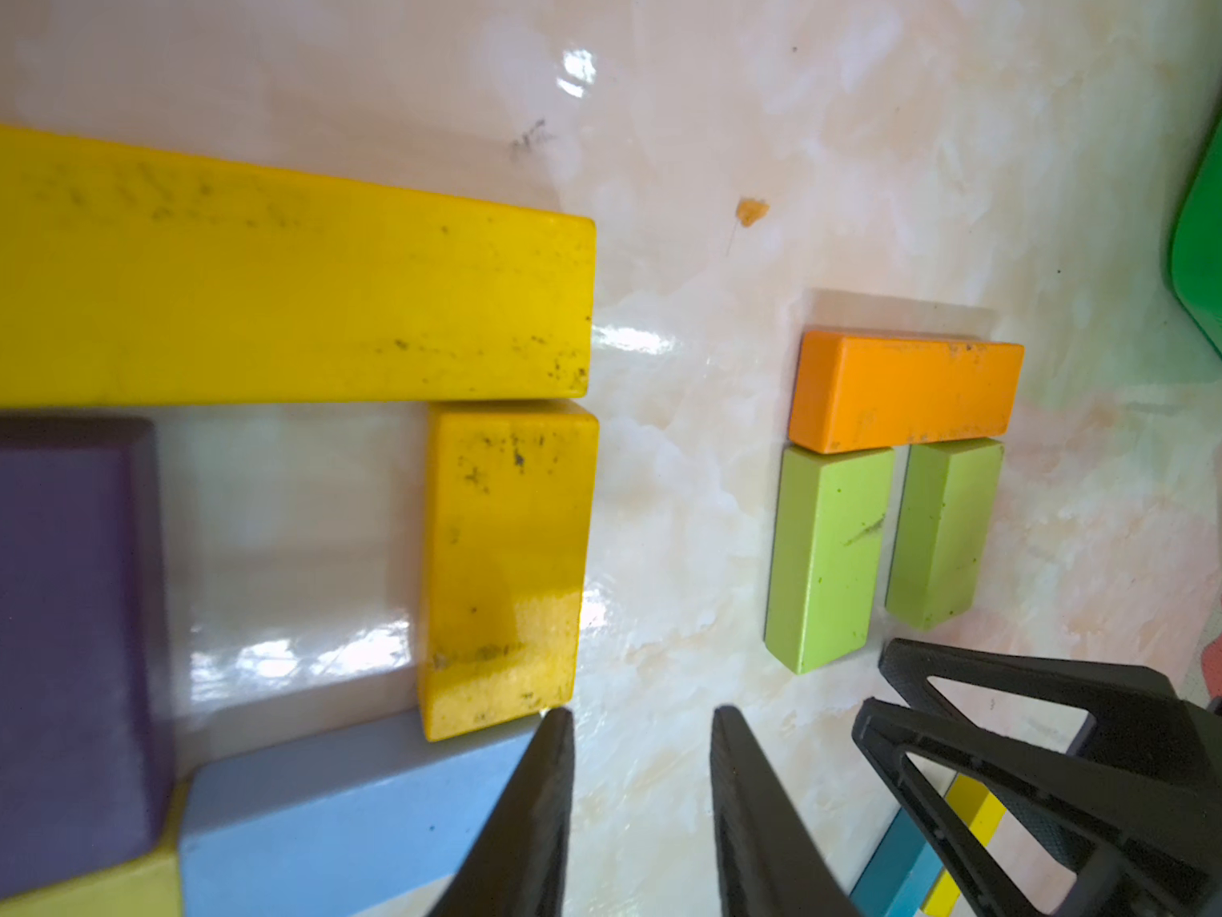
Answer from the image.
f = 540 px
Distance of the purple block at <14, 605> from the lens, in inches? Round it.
3 in.
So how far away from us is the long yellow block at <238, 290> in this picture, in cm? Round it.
7 cm.
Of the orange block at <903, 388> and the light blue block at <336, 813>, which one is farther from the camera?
The orange block.
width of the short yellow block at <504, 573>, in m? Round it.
0.03 m.
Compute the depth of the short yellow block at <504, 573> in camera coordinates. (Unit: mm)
99 mm.
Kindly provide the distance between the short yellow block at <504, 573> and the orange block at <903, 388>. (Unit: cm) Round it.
11 cm.
